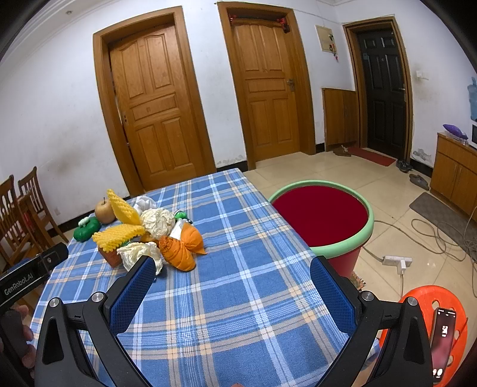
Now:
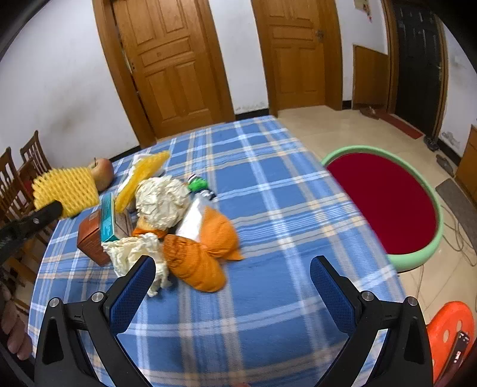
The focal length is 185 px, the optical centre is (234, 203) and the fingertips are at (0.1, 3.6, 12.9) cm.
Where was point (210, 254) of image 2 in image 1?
[186, 246]
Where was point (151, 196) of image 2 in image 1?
[152, 217]
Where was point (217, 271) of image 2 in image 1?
[190, 256]
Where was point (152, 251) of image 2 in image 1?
[153, 253]
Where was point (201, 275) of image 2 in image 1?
[180, 257]
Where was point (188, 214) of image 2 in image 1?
[173, 229]
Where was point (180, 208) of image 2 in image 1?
[169, 225]
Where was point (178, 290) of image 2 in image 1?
[166, 277]
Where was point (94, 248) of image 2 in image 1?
[110, 253]
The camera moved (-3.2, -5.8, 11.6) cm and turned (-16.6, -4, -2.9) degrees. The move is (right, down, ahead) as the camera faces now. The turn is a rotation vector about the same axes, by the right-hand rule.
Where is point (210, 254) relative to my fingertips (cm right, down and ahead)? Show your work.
Same point in image 1: (186, 246)
Lens distortion: small
With the camera's turn undone = (186, 246) rotated by (16.6, 4, 2.9) degrees = (200, 189)
Shift in y = 189 - 254 = -65 px
Pixels from centre = 189 - 203 = -14 px
Depth = (focal length * move down - pixels from centre * move ahead) / shift = (185 * (-5.8) - (-14) * 11.6) / (-65) = (-1073 - (-162.4)) / (-65) = -910.6 / (-65) = 14.0 cm
Right of the camera: about -1.9 cm
Down from the camera: about 4.0 cm
Offset = (right, down, depth) - fingertips = (-1.9, 4.0, 14.0) - (0.1, 3.6, 12.9) = (-2.0, 0.4, 1.1) cm
Would the fingertips close on that exact spot? maybe
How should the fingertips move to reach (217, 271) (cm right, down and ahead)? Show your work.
Same point in image 1: (190, 256)
Lens distortion: small
With the camera's turn undone = (190, 256) rotated by (16.6, 4, 2.9) degrees = (204, 199)
Shift in y = 199 - 271 = -72 px
Pixels from centre = 199 - 203 = -4 px
Depth = (focal length * move down - pixels from centre * move ahead) / shift = (185 * (-5.8) - (-4) * 11.6) / (-72) = (-1073 - (-46.4)) / (-72) = -1026.6 / (-72) = 14.3 cm
Right of the camera: about -1.4 cm
Down from the camera: about 5.5 cm
Offset = (right, down, depth) - fingertips = (-1.4, 5.5, 14.3) - (0.1, 3.6, 12.9) = (-1.5, 1.9, 1.4) cm
Would the fingertips close on that exact spot? no
